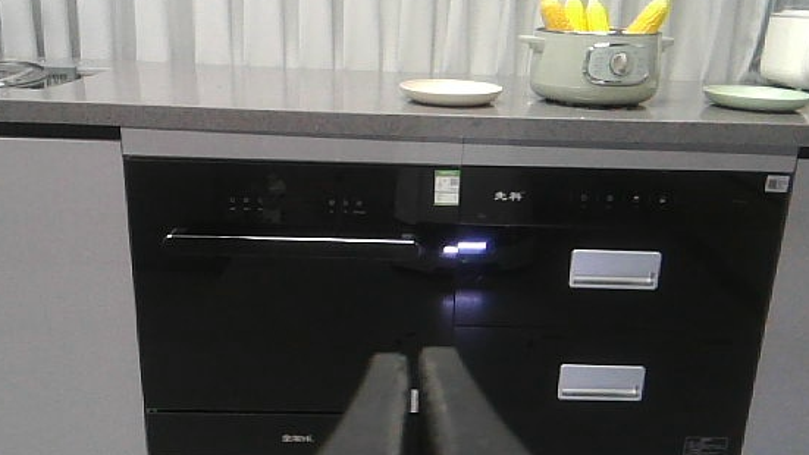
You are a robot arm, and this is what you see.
**Question:** To approach the corn, should a gripper at the image's centre head left or right in the picture?
**Answer:** right

**Question:** If we cropped this photo down to only its left half, would the pot near (579,68) still be in it?
**Answer:** no

